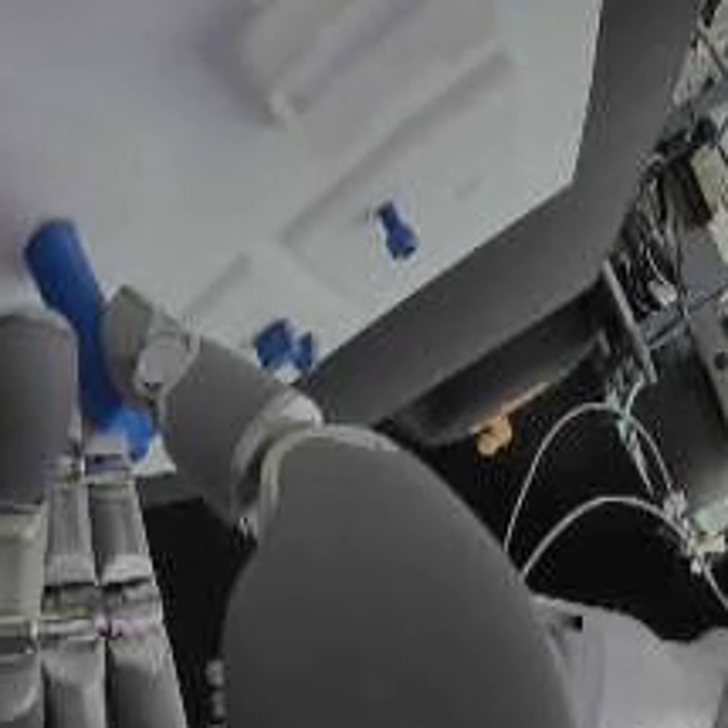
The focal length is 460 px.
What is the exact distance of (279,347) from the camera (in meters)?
0.246

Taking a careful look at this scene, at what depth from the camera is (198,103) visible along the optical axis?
0.396ft

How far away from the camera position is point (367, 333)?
1.260ft

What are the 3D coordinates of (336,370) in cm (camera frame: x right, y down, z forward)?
(-2.4, 0.5, 42.3)

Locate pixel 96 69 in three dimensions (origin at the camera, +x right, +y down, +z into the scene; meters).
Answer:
(-0.057, -0.061, 0.092)

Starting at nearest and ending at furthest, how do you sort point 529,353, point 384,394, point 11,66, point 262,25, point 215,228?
point 11,66 → point 262,25 → point 215,228 → point 384,394 → point 529,353

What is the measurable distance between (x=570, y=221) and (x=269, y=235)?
298 mm

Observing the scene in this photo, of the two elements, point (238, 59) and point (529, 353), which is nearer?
point (238, 59)

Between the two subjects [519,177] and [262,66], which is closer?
[262,66]

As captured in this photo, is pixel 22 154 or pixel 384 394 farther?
pixel 384 394

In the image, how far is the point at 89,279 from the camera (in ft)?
0.349

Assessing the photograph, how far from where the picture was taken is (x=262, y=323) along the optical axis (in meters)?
0.248

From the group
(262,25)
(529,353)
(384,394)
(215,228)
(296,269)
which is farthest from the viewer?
(529,353)

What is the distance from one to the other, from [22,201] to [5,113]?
0.083ft

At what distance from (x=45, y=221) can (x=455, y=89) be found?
0.152m

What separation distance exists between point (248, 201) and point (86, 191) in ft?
0.211

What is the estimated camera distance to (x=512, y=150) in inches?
9.43

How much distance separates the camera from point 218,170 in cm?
14.6

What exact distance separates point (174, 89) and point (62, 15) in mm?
37

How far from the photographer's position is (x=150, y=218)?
143 millimetres

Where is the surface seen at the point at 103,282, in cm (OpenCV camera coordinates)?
(-9.4, -2.9, 15.3)

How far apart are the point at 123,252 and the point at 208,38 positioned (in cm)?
7.0

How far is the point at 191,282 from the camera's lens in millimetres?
187
